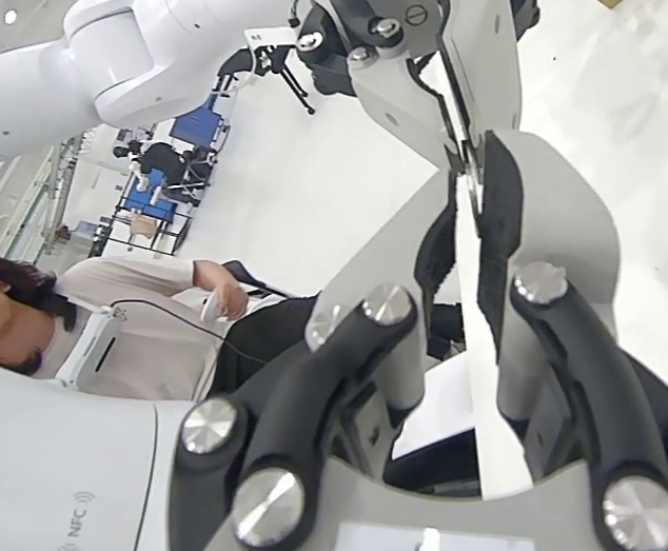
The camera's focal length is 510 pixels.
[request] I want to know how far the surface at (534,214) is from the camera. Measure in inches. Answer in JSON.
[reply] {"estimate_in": 3.6}
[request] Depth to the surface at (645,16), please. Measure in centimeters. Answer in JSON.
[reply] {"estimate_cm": 25.4}
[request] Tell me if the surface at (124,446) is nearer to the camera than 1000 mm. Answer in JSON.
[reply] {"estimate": true}
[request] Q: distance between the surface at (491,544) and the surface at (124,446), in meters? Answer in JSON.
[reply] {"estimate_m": 0.438}
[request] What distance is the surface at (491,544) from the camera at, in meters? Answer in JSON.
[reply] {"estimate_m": 0.060}
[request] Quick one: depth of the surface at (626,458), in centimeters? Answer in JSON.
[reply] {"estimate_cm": 6.2}
